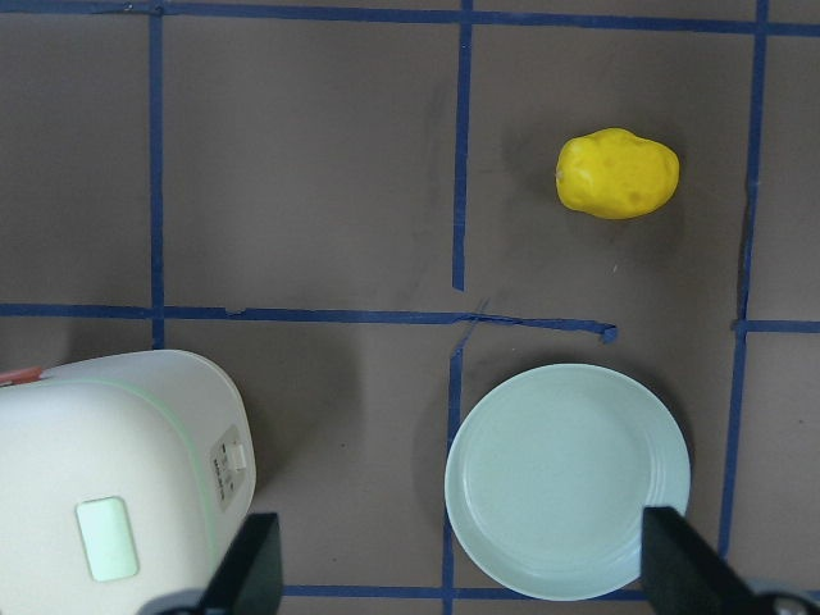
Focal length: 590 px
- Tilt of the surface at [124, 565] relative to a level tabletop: 7 degrees
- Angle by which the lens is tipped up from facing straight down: 6 degrees
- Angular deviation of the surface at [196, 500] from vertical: 13 degrees
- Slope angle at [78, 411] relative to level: 36 degrees
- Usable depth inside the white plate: 1.7 centimetres
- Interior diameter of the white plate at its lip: 18.9 centimetres
